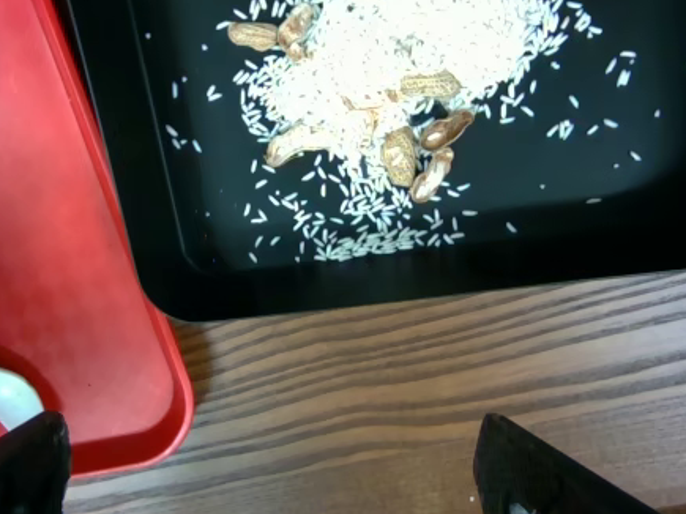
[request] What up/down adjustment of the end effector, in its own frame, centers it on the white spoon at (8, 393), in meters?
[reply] It's 0.124 meters down in the gripper's frame.
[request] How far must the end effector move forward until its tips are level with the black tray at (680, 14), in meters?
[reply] 0.156 meters along the approach axis.
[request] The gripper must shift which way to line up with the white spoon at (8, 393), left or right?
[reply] Hmm, left.
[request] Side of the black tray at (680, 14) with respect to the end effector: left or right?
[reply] Going by the photo, right.
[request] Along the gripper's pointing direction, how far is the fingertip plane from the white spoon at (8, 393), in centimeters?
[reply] Something like 15.7 centimeters.
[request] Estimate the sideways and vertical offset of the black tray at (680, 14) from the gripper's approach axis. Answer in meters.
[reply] The gripper should go 0.165 meters right and 0.073 meters up.
